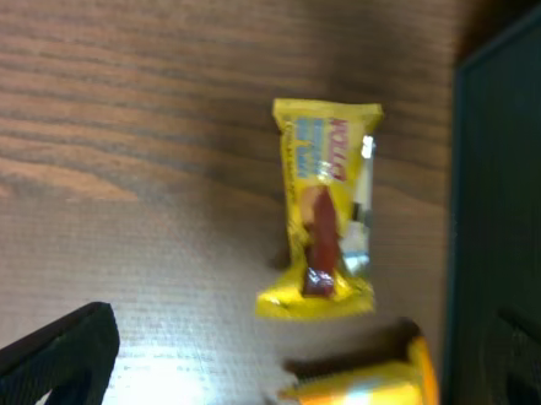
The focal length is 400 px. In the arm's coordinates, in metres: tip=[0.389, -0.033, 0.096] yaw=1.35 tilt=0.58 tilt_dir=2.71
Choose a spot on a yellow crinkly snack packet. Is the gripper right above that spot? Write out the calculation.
Yellow crinkly snack packet: pixel (396, 382)
Where the gripper would land: (267, 275)
Gap right in the picture ≈ 0.057 m
Gap up in the picture ≈ -0.046 m
Picture right, in the arm's axes = (cos(yaw), sin(yaw)) = (cos(1.35), sin(1.35)) = (0.219, 0.976)
Picture up, in the arm's axes = (-sin(yaw), cos(yaw)) = (-0.976, 0.219)
Move = gap right × picture right + gap up × picture up = 0.057 × (0.219, 0.976) + (-0.046) × (-0.976, 0.219) = (0.057, 0.046) m
Target = tip + move = (0.389, -0.033) + (0.057, 0.046) = (0.446, 0.013) m
Distance to move = √(0.057² + 0.046²) = 0.073 m
Lined up (within 0.02 m)? 0.073 ≥ 0.02, so no
